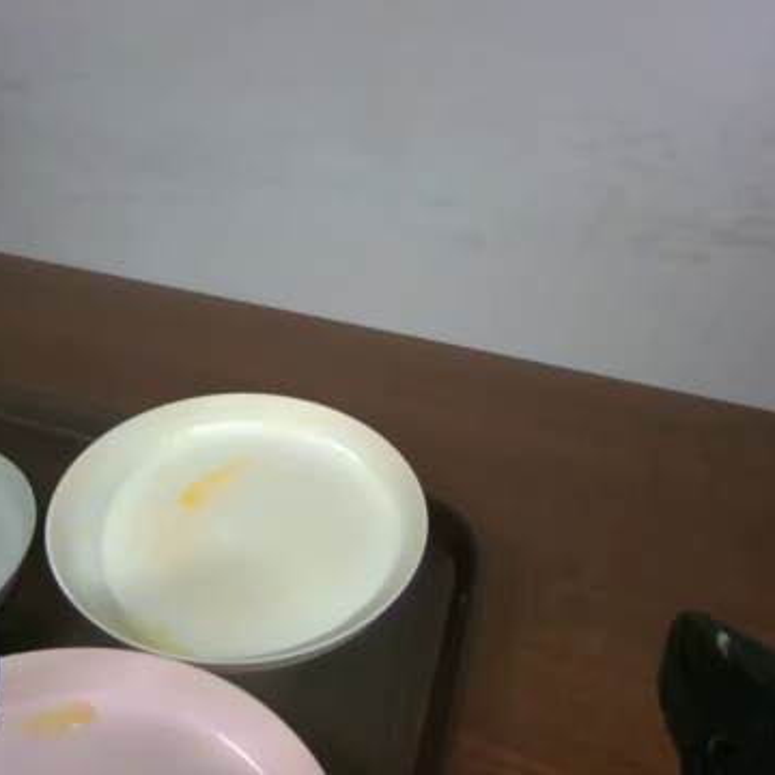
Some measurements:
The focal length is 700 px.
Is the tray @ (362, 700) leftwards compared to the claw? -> No.
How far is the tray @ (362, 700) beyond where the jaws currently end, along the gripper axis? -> Looks like 0.140 metres.
